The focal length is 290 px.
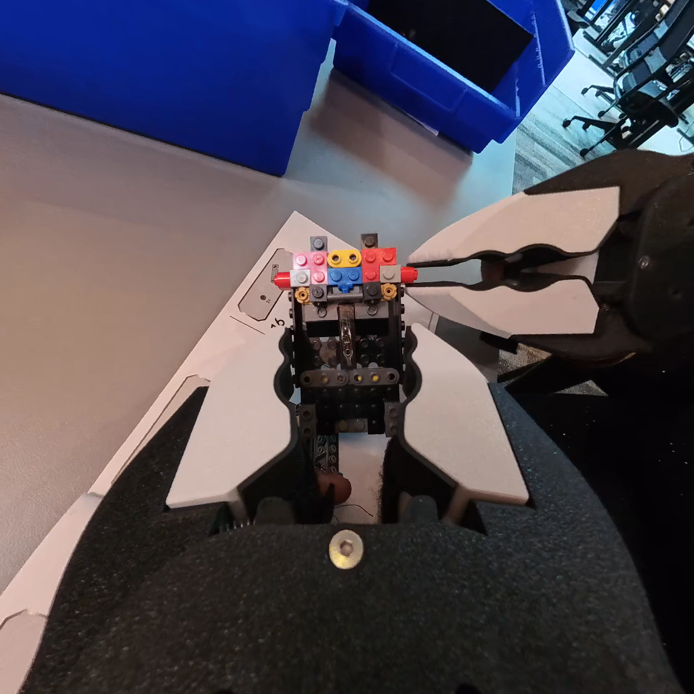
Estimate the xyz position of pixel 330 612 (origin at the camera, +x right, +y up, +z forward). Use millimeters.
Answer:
(-2, -39, 43)

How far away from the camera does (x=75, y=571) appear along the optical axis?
51 mm

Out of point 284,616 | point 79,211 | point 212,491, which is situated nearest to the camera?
point 284,616

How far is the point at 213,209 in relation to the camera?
7.30 inches

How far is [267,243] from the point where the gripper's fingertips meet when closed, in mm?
91

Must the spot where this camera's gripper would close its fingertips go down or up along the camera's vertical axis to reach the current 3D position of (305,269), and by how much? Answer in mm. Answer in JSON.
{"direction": "up", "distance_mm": 28}

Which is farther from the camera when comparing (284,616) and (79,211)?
(79,211)

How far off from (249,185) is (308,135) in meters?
0.088

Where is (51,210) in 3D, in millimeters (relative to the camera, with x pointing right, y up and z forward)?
(-152, 70, 150)

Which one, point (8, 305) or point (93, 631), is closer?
point (93, 631)

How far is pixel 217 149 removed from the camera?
0.196 m

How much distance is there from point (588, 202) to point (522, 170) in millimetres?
2519

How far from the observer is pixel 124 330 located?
0.461 ft

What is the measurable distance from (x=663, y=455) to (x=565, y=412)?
73 millimetres

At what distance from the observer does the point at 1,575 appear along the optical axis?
9.8 cm

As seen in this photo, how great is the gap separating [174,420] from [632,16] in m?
5.905

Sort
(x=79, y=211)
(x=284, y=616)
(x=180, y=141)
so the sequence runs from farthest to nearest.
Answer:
(x=180, y=141) > (x=79, y=211) > (x=284, y=616)

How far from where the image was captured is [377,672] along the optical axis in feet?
0.124

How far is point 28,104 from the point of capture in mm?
167

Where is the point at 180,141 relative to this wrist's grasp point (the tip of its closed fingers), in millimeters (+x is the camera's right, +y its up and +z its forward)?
(-109, 127, 47)

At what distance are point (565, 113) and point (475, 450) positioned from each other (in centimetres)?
416.2

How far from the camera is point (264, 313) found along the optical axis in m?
0.170

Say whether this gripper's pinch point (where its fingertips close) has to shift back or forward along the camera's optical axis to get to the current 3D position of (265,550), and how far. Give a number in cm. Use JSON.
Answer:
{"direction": "back", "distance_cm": 9.5}

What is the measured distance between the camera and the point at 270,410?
8.3cm

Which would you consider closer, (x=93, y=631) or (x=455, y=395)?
(x=93, y=631)

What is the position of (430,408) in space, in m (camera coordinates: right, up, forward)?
(0.024, -0.017, 0.082)

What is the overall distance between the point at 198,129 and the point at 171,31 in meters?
0.048
